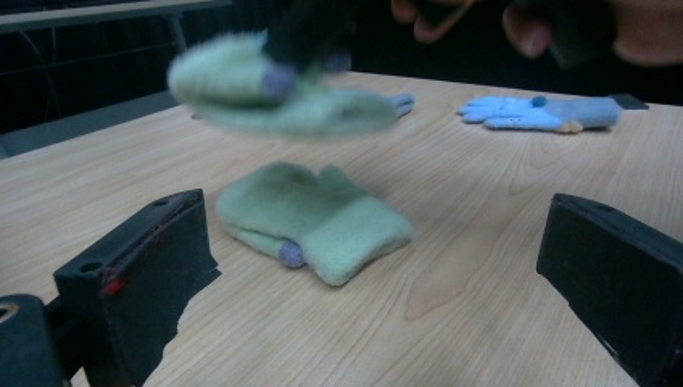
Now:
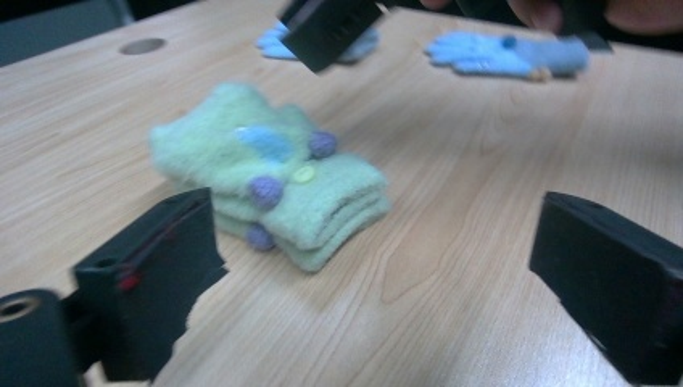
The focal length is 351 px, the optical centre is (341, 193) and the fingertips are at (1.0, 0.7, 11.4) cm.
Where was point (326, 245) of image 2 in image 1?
[353, 262]
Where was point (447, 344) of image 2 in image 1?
[470, 360]
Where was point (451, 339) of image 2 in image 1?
[475, 356]
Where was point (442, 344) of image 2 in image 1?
[465, 360]
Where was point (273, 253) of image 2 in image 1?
[303, 271]
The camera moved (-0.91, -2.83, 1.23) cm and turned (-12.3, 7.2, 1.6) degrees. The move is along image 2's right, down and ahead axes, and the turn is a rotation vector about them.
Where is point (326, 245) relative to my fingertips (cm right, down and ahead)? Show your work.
In image 1: (353, 262)
Lens distortion: small
Without the rotation = (353, 262) rotated by (12.3, -7.2, -1.6) degrees = (310, 186)
Shift in y = 186 - 245 = -59 px
Pixels from centre = 186 - 193 = -7 px
Depth = (focal length × move down - pixels from centre × move ahead) / shift = (351 × (-2.83) - (-7) × 1.23) / (-59) = (-993.33 - (-8.61)) / (-59) = -984.72 / (-59) = 16.7 cm
Right of the camera = (x - centre x) × depth / focal length = (326 - 341) × 16.7 / 351 = -0.7 cm
Down from the camera = (y - centre y) × depth / focal length = (245 - 193) × 16.7 / 351 = 2.5 cm
Offset = (right, down, depth) - fingertips = (-0.7, 2.5, 16.7) - (1.0, 0.7, 11.4) = (-1.7, 1.8, 5.3) cm
Between the fingers? no
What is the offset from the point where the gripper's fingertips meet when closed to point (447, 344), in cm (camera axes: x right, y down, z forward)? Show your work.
In image 1: (470, 360)
Lens distortion: small
Without the rotation = (470, 360) rotated by (12.3, -7.2, -1.6) degrees = (418, 268)
Shift in y = 268 - 344 = -76 px
Pixels from centre = 268 - 193 = 75 px
Depth = (focal length × move down - pixels from centre × move ahead) / shift = (351 × (-2.83) - 75 × 1.23) / (-76) = (-993.33 - 92.25) / (-76) = -1085.58 / (-76) = 14.3 cm
Right of the camera = (x - centre x) × depth / focal length = (447 - 341) × 14.3 / 351 = 4.3 cm
Down from the camera = (y - centre y) × depth / focal length = (344 - 193) × 14.3 / 351 = 6.2 cm
Offset = (right, down, depth) - fingertips = (4.3, 6.2, 14.3) - (1.0, 0.7, 11.4) = (3.3, 5.5, 2.9) cm
Between the fingers? no
